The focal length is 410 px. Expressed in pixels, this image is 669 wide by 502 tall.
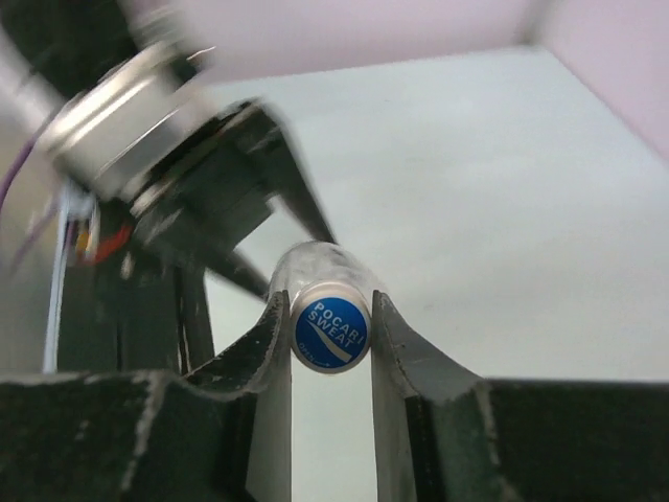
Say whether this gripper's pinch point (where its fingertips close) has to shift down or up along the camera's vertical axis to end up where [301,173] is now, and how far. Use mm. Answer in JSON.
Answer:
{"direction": "up", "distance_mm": 61}

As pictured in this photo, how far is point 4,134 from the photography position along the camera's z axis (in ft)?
1.938

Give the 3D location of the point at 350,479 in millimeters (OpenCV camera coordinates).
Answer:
(10, 201, 361)

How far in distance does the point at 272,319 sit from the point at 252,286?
0.435 feet

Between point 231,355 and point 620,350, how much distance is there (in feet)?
1.592

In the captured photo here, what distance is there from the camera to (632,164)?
60.0 cm

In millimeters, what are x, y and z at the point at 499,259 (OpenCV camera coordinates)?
(195, 8, 497)

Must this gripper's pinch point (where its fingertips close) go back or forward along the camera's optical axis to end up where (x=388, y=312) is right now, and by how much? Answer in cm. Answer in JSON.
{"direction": "back", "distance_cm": 3.0}

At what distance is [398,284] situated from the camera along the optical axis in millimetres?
473

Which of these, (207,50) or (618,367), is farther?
(207,50)

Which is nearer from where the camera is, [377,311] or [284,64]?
[377,311]

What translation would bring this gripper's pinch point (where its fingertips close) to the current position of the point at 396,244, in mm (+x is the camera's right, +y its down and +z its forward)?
(72, -28, 356)

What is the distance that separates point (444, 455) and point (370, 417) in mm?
363

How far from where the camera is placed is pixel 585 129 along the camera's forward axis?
2.104ft

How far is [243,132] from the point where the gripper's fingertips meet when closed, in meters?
0.100

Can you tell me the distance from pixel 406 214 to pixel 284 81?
0.334 meters

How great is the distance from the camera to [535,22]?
2.628ft

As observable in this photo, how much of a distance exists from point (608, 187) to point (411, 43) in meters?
0.448

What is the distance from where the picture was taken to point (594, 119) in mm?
655

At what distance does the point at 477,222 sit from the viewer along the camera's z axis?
0.529 meters

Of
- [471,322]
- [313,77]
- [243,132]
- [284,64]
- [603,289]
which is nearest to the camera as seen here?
[243,132]

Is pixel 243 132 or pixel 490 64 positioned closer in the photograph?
pixel 243 132

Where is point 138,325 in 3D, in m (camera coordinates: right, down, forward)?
(-0.212, 0.076, 0.429)

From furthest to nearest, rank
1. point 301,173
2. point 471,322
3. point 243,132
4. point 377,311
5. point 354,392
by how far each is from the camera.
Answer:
point 471,322
point 354,392
point 301,173
point 243,132
point 377,311

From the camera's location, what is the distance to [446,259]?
495 millimetres

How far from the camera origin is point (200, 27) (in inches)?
25.35

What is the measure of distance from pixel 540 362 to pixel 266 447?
43.1 cm
